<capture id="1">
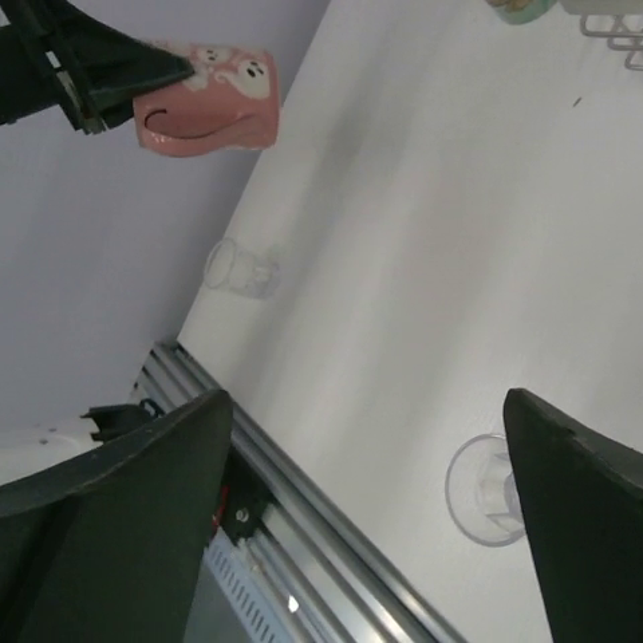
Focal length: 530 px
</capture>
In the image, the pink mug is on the left.
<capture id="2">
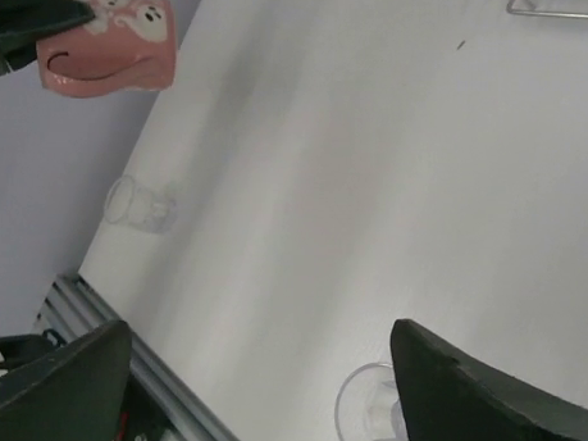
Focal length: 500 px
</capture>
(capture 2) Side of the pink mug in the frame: left.
